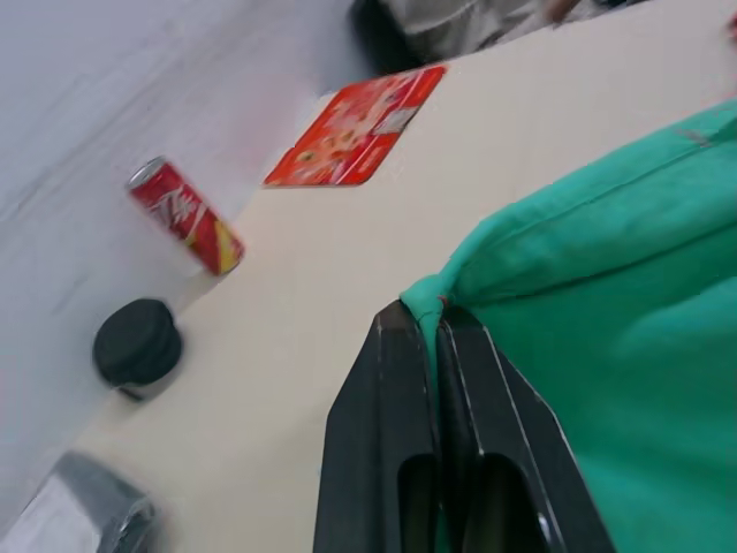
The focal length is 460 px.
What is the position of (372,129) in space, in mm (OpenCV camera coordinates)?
(8, -209, 640)

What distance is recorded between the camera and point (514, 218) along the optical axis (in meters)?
0.086

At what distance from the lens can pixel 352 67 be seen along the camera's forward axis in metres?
0.897

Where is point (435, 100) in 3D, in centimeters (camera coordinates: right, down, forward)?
(9.6, -24.3, 62.2)

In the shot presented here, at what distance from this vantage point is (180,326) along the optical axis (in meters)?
0.527

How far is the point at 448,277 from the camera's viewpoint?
85mm

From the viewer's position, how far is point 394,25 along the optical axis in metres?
0.888

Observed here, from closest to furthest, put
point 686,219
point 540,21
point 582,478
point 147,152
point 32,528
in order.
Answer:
1. point 582,478
2. point 686,219
3. point 32,528
4. point 147,152
5. point 540,21

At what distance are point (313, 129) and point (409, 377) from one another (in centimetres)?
72.2

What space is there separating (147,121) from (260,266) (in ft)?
0.746

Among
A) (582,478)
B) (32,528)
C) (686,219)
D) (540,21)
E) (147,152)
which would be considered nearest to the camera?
(582,478)

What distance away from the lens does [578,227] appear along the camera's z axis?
8.6 centimetres

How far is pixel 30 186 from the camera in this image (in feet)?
1.461

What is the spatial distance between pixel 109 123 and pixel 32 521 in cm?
40.4

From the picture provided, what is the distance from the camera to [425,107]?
623mm

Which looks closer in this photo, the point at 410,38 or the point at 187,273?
the point at 187,273

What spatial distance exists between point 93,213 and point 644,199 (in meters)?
0.540

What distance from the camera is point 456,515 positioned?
0.211ft

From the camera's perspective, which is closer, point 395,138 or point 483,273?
point 483,273

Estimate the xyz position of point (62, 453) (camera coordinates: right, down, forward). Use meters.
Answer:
(-0.312, 0.181, 0.459)

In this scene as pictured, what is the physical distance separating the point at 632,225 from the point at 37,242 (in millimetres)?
527

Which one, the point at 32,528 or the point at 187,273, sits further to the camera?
the point at 187,273

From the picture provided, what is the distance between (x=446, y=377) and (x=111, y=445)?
18.99 inches
